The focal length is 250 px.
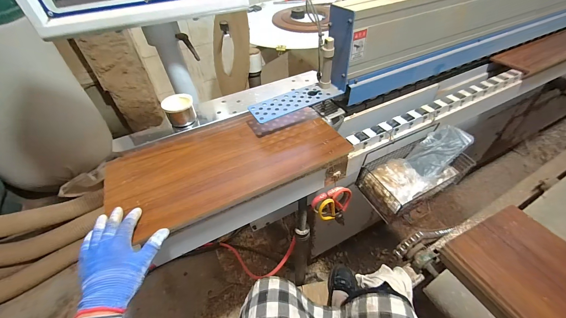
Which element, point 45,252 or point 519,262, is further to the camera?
point 45,252

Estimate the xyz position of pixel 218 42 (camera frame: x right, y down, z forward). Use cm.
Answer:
(-34.2, -62.5, 132.2)

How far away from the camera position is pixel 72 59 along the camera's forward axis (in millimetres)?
1647

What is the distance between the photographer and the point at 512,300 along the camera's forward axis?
47.8 centimetres

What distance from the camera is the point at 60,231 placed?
138.4cm

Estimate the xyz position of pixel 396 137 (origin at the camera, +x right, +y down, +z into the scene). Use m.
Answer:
(0.284, -0.054, 0.617)

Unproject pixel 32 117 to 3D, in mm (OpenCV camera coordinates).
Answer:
(-1291, -215, 1276)

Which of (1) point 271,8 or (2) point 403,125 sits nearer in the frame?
(2) point 403,125

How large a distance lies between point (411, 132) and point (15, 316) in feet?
5.97

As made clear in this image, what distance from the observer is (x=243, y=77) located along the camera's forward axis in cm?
109.5

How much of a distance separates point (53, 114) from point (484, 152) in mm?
2508

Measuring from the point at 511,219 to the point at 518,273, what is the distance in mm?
135

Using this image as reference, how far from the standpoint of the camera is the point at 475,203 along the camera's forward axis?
57.67 inches

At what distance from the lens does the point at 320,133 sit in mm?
592

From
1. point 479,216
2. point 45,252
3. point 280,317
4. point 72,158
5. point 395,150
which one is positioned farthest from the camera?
point 72,158

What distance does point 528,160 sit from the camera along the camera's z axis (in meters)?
1.89

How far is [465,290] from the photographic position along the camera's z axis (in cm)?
54.5

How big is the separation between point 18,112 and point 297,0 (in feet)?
5.23

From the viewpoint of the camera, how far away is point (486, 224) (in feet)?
1.93

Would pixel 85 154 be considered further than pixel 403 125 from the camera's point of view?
Yes

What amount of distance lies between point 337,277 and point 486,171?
1545mm

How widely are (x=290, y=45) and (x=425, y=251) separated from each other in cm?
90.7

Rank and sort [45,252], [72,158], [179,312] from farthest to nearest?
1. [72,158]
2. [45,252]
3. [179,312]
